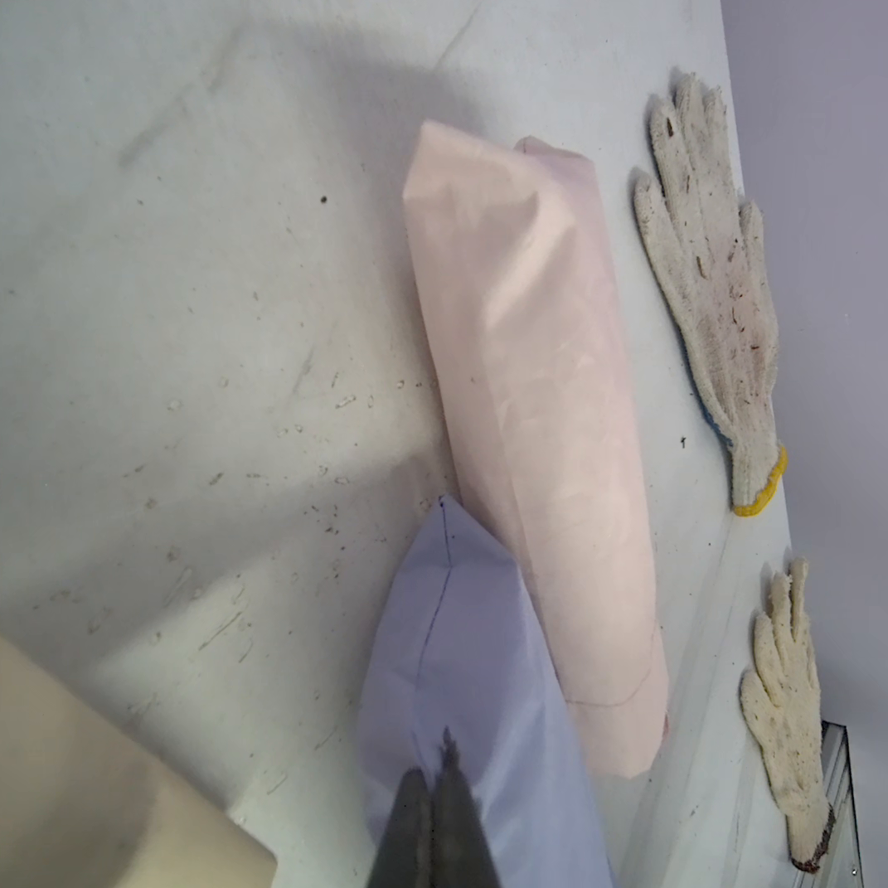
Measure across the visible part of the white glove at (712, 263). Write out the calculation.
Real size ~ 22.4 cm
Edges: (659, 98), (781, 473)
Size in the image = sqrt((781 - 659)**2 + (473 - 98)**2) = 394 px
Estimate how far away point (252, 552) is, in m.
0.13
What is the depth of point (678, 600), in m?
0.29
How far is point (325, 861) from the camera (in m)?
0.14
